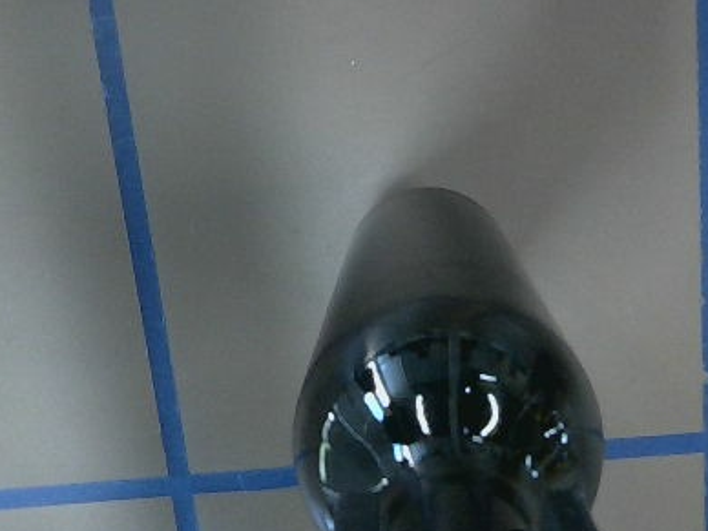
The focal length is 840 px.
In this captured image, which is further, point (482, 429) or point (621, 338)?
point (621, 338)

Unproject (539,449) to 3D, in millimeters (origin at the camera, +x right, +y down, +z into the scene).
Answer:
(39, 39, 178)

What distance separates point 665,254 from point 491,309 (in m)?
0.18

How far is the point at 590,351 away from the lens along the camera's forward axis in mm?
361

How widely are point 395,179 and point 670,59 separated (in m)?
0.12

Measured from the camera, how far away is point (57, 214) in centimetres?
36.6

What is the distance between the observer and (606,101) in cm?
33.3

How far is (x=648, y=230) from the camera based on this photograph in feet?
1.13

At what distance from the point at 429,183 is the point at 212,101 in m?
0.10

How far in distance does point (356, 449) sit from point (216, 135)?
0.20m

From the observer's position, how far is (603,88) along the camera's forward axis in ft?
1.09

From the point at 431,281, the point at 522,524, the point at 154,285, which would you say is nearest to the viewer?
the point at 522,524

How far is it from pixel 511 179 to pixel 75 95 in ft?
0.60

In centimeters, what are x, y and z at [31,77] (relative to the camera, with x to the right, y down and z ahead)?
(-13.2, -7.8, 35.2)

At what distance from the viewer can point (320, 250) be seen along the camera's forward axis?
14.19 inches

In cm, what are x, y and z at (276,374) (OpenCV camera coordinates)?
(-3.4, 4.8, 37.7)

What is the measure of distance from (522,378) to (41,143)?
254 mm

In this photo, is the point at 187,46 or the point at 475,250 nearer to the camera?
the point at 475,250

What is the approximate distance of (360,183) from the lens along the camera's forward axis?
351mm

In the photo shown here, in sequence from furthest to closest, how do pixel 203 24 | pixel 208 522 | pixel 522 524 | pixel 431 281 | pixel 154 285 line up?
pixel 208 522 > pixel 154 285 > pixel 203 24 > pixel 431 281 > pixel 522 524

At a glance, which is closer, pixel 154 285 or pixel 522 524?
pixel 522 524

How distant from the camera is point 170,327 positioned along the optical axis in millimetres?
375

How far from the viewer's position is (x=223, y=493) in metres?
0.40
